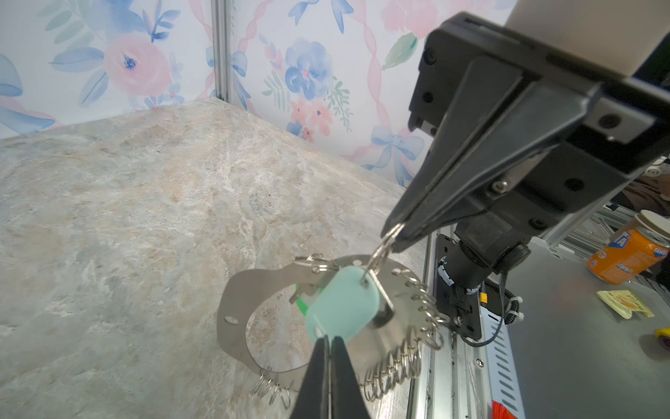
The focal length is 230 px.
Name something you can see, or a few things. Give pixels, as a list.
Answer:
- small silver split ring [380,254]
- pale mint oblong key tag [342,308]

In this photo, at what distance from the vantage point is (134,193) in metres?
0.37

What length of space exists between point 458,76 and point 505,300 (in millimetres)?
420

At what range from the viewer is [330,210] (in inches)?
18.23

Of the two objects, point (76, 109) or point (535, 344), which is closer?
point (535, 344)

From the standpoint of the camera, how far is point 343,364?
76 mm

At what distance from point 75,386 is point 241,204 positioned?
0.27m

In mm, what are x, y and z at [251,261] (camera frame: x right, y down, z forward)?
(-114, 65, 336)

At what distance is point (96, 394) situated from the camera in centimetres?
20.4

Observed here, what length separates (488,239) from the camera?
1.054 ft

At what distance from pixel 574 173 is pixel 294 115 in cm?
68.8

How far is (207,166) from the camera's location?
46.7cm

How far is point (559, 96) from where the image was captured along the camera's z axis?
0.09m

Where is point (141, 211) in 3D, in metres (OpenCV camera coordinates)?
(-0.285, -0.002, 0.353)

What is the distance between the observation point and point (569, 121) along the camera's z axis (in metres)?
0.09

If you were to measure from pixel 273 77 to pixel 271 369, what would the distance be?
68.8 centimetres

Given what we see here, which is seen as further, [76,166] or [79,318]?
[76,166]

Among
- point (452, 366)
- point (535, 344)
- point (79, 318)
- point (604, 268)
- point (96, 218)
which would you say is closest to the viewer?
point (79, 318)
